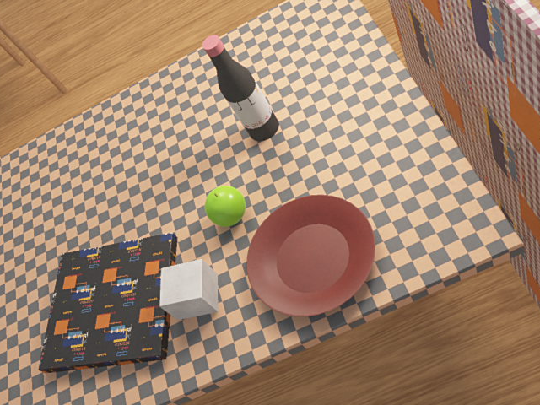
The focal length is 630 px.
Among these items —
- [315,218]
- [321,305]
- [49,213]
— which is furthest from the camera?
[49,213]

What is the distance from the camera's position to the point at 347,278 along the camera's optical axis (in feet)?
3.102

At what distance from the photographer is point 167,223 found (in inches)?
44.94

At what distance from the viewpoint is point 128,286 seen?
1.073 m

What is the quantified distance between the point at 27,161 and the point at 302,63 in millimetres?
651

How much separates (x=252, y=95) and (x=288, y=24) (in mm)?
298

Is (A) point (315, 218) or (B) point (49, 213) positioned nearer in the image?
(A) point (315, 218)

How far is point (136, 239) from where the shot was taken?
1.150 meters

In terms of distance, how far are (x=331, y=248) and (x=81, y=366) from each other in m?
0.459

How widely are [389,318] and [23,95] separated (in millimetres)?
1877

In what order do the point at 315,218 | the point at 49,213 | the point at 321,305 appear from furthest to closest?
1. the point at 49,213
2. the point at 315,218
3. the point at 321,305

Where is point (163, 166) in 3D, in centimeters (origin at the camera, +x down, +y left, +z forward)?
(-7.0, 20.8, 121.9)

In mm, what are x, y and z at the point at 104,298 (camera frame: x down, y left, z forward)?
(166, 288, 1079)

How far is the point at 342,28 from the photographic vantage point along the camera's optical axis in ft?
4.033

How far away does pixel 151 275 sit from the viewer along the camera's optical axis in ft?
3.500

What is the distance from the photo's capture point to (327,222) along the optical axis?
39.82 inches

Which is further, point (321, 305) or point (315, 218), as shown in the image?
point (315, 218)

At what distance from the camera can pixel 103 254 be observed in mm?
1131

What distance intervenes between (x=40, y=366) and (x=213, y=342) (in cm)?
31.5

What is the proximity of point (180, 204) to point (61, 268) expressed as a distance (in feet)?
0.832

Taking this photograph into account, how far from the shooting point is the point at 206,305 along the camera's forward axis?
986 millimetres

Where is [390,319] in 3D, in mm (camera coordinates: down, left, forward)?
(288, -296, 1564)
